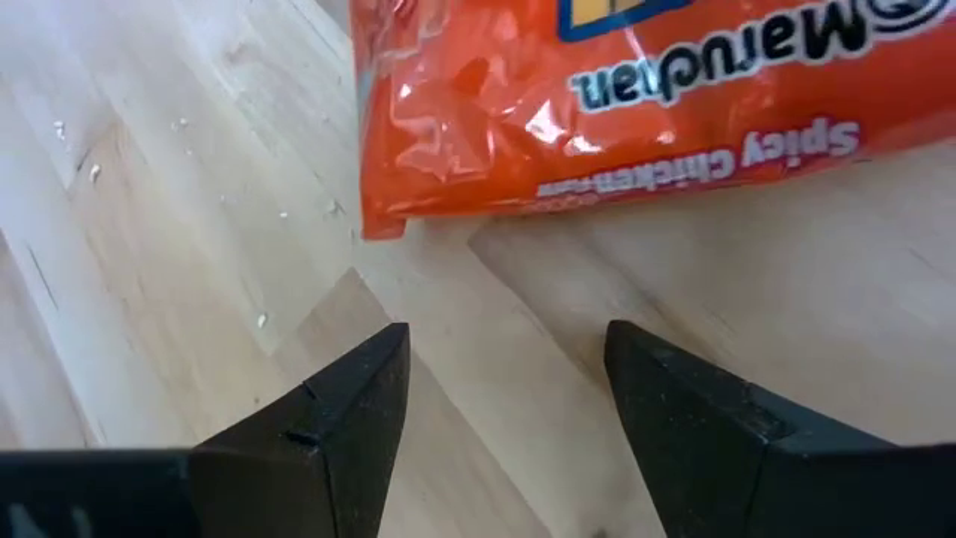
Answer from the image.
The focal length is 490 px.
Q1. Were this image turned on its side counterclockwise, would the Maruchan logo at 811,35 be shown above or below the orange packet at 548,105?
A1. above

Q2. With only rightward moves allowed in the camera's view, which of the Maruchan logo at 811,35 or the orange packet at 548,105 should be moved to close the gap between them?
A2. the orange packet

